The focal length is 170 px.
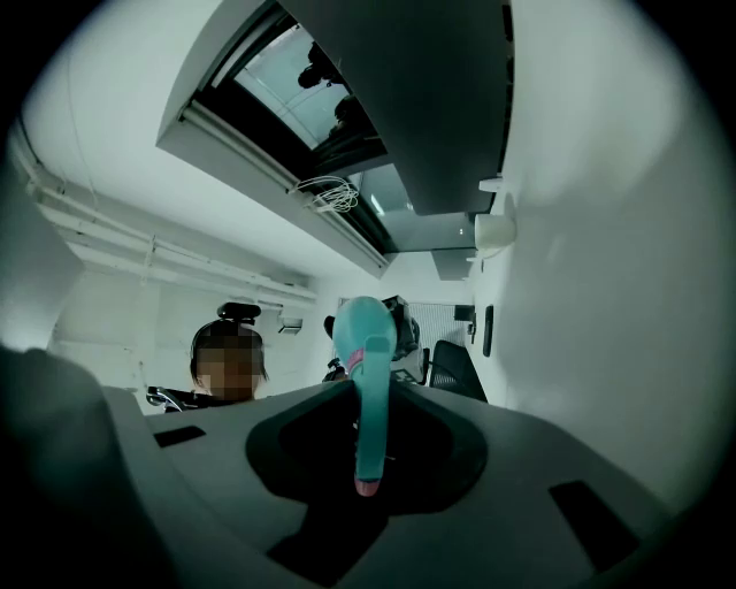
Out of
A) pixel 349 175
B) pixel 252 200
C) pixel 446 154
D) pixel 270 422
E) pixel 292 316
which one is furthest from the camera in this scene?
pixel 292 316

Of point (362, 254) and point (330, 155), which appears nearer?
point (330, 155)

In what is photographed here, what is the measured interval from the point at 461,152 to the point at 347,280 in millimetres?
2104

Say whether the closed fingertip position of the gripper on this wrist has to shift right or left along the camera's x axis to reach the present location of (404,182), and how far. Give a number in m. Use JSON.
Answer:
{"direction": "right", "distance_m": 0.091}

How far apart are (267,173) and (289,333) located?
2154 mm

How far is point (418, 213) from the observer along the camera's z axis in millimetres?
526

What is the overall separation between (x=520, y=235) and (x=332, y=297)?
225.9 centimetres

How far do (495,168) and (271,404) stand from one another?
0.523 metres

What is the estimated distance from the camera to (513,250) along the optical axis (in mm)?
318

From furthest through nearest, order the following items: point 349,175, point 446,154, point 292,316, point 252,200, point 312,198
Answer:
point 292,316
point 312,198
point 349,175
point 252,200
point 446,154

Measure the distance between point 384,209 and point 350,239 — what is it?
0.397 metres

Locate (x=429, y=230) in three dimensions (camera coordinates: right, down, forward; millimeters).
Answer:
(574, -663, 1594)

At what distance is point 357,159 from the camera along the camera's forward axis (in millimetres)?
739

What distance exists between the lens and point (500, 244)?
1.011ft

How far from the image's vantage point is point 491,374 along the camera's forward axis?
444 millimetres

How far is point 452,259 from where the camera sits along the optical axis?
955mm

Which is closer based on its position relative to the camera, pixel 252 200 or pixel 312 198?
pixel 252 200

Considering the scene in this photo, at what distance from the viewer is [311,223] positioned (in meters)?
1.073

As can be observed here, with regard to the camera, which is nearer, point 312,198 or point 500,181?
point 500,181

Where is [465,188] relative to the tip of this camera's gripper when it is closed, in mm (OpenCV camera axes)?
(254, -342, 273)

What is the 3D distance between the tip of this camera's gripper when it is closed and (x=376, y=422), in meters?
0.030

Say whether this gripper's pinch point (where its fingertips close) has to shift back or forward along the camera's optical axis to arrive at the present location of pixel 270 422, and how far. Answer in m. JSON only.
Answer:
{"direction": "back", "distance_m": 0.056}

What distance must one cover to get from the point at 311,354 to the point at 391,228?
201.0 centimetres

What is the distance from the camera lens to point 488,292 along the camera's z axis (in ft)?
1.946

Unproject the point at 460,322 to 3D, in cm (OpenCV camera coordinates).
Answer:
(92.3, 25.1, 167.1)

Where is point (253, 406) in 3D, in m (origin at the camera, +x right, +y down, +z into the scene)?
(-0.048, 0.045, 0.057)

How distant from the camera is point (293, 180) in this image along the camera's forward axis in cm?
81.8
